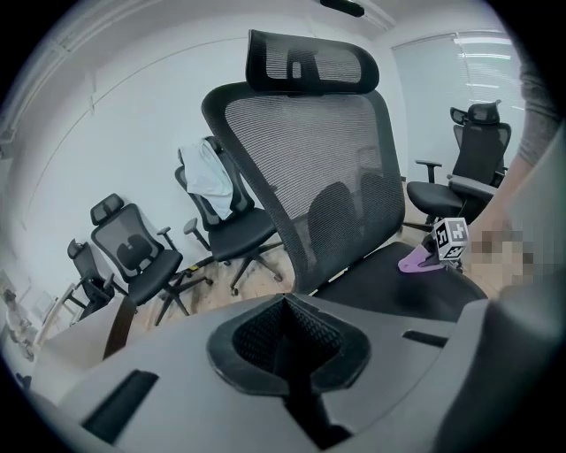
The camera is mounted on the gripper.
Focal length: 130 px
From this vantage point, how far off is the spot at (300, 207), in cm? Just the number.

26.2

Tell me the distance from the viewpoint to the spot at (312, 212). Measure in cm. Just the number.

27.4

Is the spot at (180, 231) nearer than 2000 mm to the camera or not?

Yes.

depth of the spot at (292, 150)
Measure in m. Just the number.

0.243

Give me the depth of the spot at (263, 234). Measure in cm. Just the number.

79.6

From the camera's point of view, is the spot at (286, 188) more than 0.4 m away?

No.

